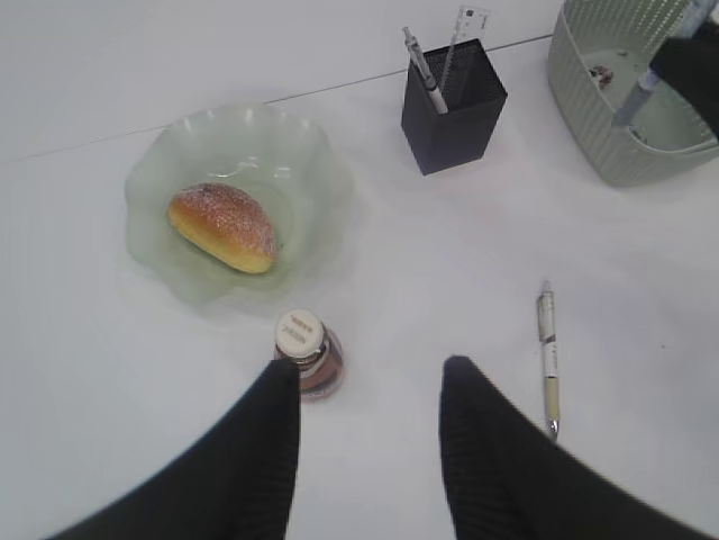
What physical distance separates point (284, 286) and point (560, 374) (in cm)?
27.5

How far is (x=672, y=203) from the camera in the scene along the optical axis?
23.35 inches

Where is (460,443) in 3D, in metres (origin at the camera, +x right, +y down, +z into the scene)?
(0.018, 0.035, 0.101)

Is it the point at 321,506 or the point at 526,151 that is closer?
the point at 321,506

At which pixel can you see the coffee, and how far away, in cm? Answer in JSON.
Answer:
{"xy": [305, 352], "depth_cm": 36.7}

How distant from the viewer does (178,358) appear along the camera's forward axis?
52.6cm

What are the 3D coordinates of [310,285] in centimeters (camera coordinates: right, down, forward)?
(-5.0, 3.3, 55.5)

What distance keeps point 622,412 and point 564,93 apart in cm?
33.3

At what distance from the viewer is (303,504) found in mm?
479

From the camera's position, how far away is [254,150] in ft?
1.931

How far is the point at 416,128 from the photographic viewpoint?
57.3 cm

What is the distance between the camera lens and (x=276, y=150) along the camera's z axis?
58.7 centimetres

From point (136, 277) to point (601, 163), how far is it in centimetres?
49.2

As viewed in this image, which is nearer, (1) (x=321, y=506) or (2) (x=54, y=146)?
(1) (x=321, y=506)

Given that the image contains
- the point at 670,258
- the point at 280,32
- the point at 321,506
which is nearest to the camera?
the point at 321,506

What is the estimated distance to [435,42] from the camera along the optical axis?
0.675 m

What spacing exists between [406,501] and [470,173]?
1.100 feet

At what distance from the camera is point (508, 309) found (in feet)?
1.793
